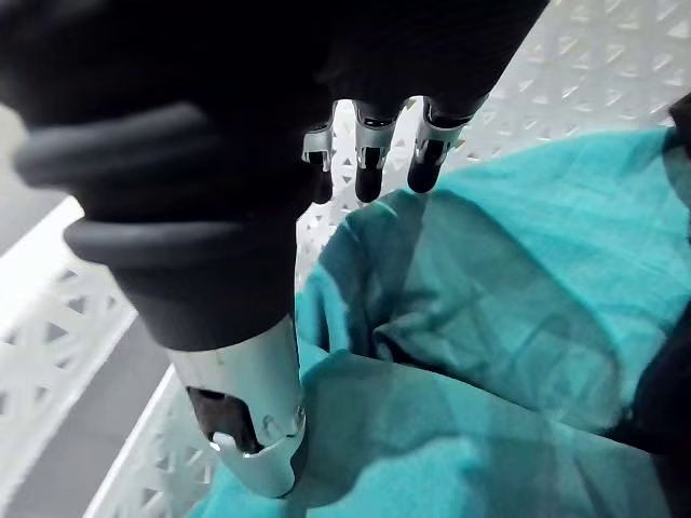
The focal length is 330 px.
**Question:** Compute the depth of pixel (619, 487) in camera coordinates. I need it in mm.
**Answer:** 95 mm

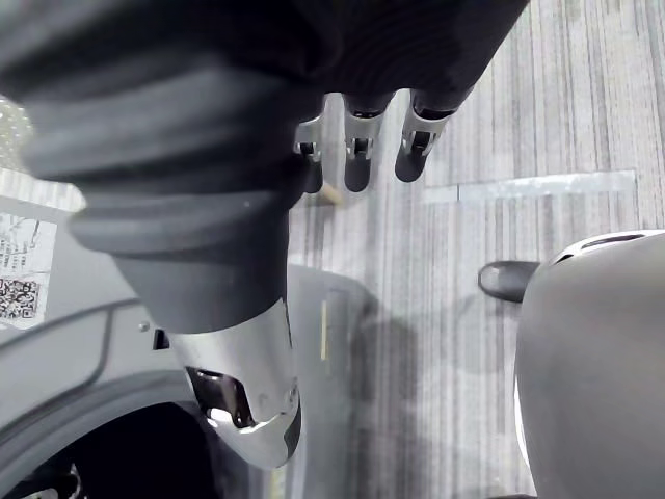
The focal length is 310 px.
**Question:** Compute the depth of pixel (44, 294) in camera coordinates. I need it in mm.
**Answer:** 182 mm

